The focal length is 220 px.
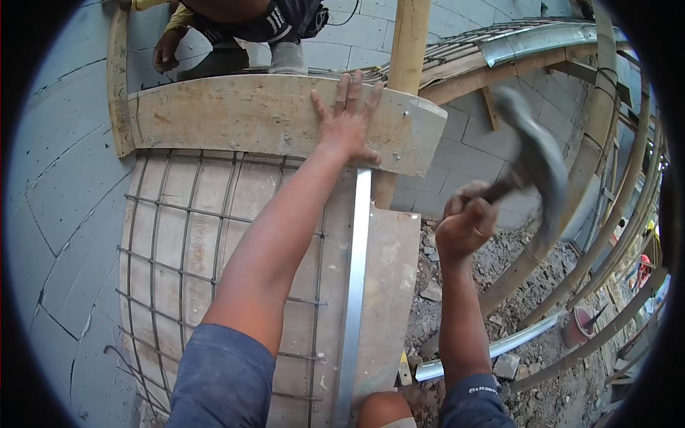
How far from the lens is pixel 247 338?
0.166 metres

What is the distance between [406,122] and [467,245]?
0.283 m

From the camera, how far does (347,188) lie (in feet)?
1.768

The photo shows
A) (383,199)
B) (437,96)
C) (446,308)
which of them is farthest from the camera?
(383,199)

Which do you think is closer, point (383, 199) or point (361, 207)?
point (361, 207)

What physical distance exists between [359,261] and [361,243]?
37mm

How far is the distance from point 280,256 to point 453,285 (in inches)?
9.39

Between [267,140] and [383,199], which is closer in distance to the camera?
[267,140]

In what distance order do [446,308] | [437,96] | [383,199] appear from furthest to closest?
[383,199]
[437,96]
[446,308]

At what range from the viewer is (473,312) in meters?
0.266

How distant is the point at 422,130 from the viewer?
1.343 ft

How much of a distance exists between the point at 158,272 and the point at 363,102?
674 mm

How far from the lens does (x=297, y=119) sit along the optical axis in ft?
1.325

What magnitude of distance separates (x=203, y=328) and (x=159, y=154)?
2.054ft

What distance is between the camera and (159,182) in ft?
1.512

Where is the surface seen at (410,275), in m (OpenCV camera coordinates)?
(0.177, 0.147, 0.527)

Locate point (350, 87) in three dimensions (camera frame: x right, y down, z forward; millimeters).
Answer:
(18, -241, 353)

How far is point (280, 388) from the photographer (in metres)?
0.434

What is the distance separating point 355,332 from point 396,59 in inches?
22.07

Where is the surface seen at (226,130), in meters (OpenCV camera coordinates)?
(-0.258, -0.198, 0.413)

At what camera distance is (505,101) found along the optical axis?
117 mm

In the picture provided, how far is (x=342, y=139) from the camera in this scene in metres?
0.354

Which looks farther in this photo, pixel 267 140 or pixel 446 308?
pixel 267 140
